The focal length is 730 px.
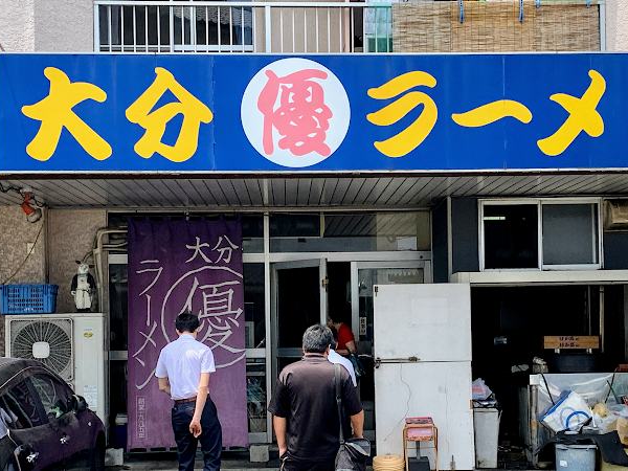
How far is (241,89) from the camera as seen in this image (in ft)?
22.3

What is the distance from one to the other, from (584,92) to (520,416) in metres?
4.35

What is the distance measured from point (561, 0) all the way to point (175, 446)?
23.3 ft

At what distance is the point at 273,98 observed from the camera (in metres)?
6.80

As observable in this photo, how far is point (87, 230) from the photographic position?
930cm

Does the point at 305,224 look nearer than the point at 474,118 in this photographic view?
No

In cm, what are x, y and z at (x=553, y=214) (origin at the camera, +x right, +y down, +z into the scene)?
(290, -26, 869)

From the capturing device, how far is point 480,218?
8.56 m

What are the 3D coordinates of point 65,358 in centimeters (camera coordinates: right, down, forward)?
(-293, 145, 868)

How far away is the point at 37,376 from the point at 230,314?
323 cm

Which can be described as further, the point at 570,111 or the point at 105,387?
the point at 105,387

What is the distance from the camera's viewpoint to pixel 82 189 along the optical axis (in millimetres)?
7956

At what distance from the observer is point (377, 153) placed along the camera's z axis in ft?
22.4

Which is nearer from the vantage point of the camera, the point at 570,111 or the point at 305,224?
the point at 570,111

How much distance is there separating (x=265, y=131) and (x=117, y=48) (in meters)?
3.54

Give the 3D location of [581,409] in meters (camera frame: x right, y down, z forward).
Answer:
(3.05, 1.99, 8.16)

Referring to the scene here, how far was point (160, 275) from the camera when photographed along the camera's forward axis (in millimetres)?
9155

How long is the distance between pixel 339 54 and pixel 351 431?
344 centimetres

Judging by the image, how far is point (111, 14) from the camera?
928 cm

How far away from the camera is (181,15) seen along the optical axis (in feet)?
30.9

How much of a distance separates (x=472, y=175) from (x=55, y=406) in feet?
14.1
